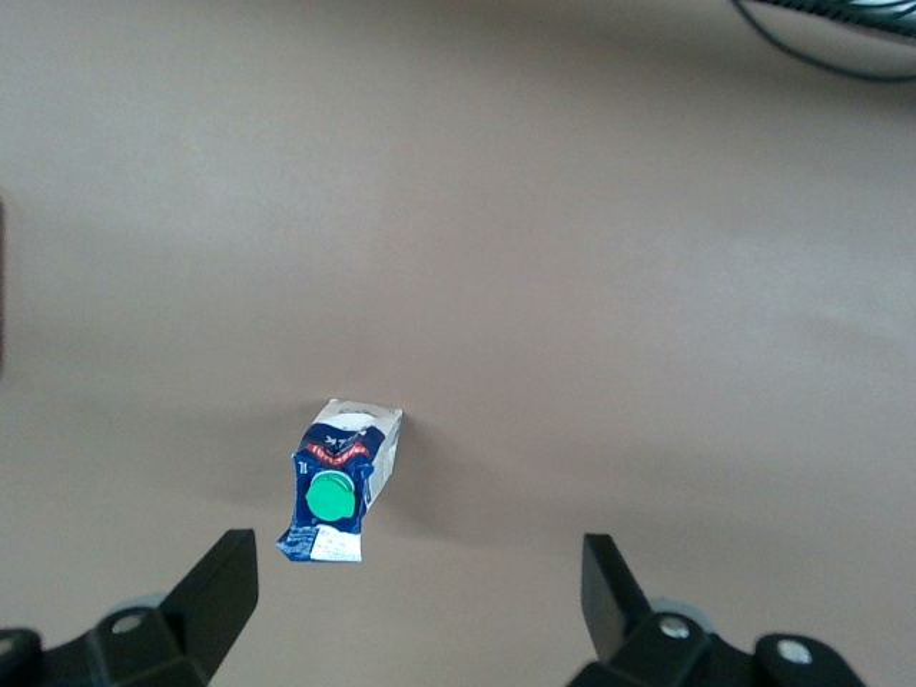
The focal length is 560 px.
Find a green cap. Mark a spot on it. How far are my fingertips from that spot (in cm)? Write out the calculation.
Where the fingertips would meet: pixel (425, 547), depth ≈ 16.4 cm
Green cap: pixel (332, 493), depth ≈ 38.3 cm
Forward = object depth - fingertip depth = 38.3 - 16.4 = 21.9 cm
Right of the fingertips ≈ -7.8 cm
Down from the fingertips ≈ 4.2 cm
Distance = √(forward² + right² + down²) = √(21.9² + (-7.8)² + 4.2²) = 23.6 cm
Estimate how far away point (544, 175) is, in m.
0.549
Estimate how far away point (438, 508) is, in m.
0.582
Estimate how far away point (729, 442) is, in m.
0.577
